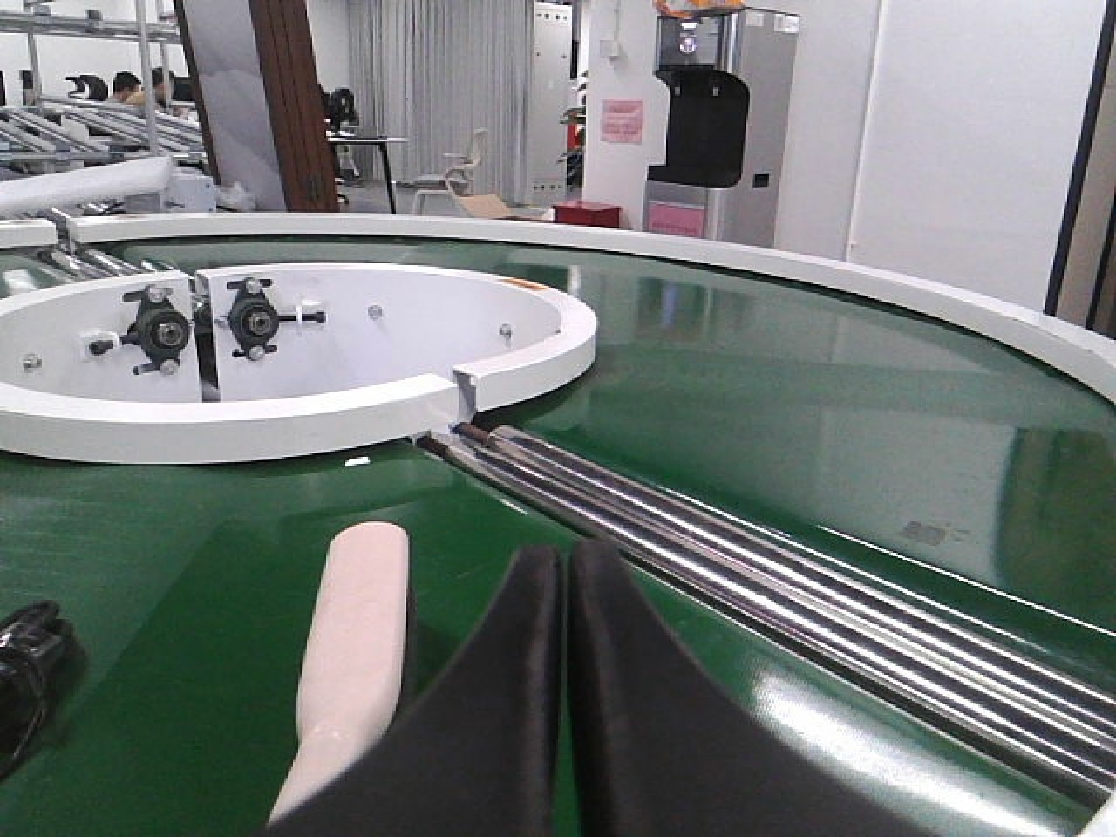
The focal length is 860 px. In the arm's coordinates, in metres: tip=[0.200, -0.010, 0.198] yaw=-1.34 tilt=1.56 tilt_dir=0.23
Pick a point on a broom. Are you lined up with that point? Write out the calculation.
Broom: pixel (358, 647)
Spot straight below the gripper: below the picture
Gap right in the picture ≈ -0.067 m
Gap up in the picture ≈ 0.169 m
Picture right, in the arm's axes = (cos(yaw), sin(yaw)) = (cos(-1.34), sin(-1.34)) = (0.229, -0.973)
Picture up, in the arm's axes = (-sin(yaw), cos(yaw)) = (0.973, 0.229)
Move = gap right × picture right + gap up × picture up = -0.067 × (0.229, -0.973) + 0.169 × (0.973, 0.229) = (0.149, 0.104) m
Target = tip + move = (0.200, -0.010) + (0.149, 0.104) = (0.349, 0.094) m
Length of the move = √(0.149² + 0.104²) = 0.182 m
Lined up (within 0.02 m)? 0.182 ≥ 0.02, so no
